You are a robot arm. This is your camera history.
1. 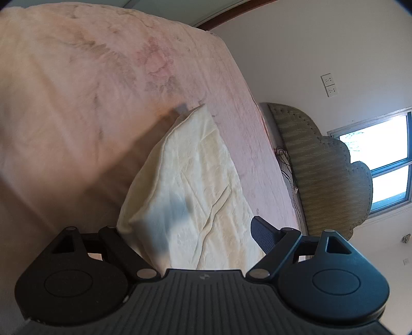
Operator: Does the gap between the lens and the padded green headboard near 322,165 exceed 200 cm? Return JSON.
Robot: {"answer": false}
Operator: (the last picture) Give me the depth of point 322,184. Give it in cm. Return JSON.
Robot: {"answer_cm": 151.4}
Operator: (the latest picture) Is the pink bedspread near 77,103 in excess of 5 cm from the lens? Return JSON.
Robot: {"answer": true}
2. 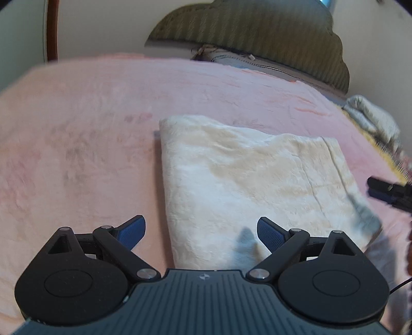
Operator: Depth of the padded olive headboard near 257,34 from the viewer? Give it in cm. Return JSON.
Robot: {"answer_cm": 115.6}
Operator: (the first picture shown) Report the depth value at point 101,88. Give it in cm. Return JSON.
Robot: {"answer_cm": 13.4}
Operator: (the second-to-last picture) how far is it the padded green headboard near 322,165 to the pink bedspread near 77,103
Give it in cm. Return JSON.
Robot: {"answer_cm": 173.0}
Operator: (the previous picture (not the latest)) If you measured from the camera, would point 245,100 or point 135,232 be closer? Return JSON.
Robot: {"answer": "point 135,232"}
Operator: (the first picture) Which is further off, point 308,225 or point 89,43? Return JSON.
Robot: {"answer": "point 308,225"}
